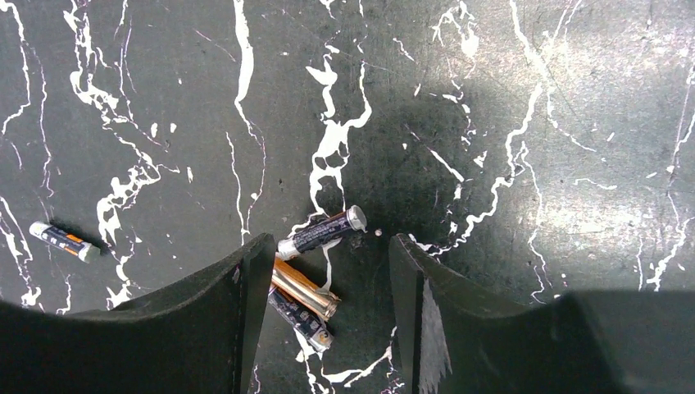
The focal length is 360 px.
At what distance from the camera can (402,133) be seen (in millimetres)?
143

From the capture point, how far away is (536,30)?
12.1 centimetres

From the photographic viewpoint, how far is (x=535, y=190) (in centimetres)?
13.4

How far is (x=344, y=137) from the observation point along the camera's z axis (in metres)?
0.150

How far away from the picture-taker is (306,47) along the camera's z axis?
14.5 cm

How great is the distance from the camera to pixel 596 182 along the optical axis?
0.417 ft

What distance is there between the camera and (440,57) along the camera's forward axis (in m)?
0.132

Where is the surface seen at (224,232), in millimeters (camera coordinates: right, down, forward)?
(-62, 16, 180)

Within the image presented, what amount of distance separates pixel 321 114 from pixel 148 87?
0.298 feet

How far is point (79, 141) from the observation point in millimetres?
193

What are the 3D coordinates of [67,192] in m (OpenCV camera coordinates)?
(-0.165, -0.005, 0.206)

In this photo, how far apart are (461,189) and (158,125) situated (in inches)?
5.80

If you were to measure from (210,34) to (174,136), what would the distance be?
52mm

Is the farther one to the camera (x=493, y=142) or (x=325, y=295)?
(x=325, y=295)

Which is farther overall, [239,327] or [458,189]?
[458,189]

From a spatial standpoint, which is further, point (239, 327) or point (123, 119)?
point (123, 119)

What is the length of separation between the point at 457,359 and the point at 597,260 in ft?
0.341

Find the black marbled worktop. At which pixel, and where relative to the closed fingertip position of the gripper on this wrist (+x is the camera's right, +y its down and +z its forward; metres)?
(524,123), offset (0.072, -0.046, -0.020)
